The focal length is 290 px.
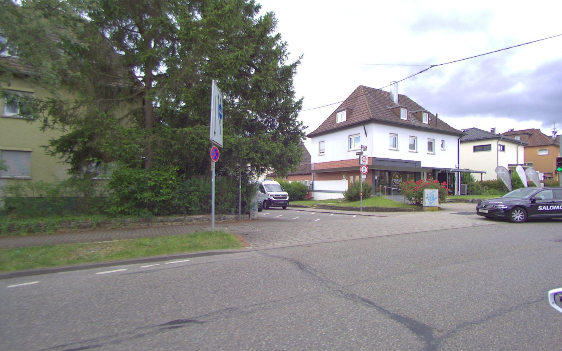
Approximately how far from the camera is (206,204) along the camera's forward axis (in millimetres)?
10567

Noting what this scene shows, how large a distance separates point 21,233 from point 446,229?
41.4 ft

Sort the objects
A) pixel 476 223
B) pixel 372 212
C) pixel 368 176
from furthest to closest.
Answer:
pixel 368 176 → pixel 372 212 → pixel 476 223

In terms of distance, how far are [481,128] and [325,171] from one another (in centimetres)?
2556

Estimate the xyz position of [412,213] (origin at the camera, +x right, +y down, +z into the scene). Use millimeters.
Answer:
(6687, 1790, 14886)

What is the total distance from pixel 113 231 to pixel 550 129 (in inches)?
2379

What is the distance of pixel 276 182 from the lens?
2590 centimetres

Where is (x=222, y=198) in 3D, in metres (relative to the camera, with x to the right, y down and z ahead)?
(-2.42, 0.79, 11.54)

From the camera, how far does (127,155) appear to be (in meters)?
8.59

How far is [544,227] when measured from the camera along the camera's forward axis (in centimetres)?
997

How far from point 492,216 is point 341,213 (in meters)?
6.97

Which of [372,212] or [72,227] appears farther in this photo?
[372,212]

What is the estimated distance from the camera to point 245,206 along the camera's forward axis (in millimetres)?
12071

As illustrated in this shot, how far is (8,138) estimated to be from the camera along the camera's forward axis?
45.8 ft

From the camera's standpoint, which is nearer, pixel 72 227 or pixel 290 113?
pixel 72 227

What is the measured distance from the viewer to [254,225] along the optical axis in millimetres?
9803

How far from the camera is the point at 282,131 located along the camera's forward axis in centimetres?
1357

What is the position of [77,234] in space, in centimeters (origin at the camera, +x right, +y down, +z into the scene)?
(-558, 149, 781)

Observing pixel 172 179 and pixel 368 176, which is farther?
pixel 368 176

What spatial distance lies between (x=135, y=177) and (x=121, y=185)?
0.49 meters

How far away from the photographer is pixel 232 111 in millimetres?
11212

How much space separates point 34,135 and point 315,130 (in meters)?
24.3

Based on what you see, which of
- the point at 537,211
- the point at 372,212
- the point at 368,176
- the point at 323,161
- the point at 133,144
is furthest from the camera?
the point at 323,161
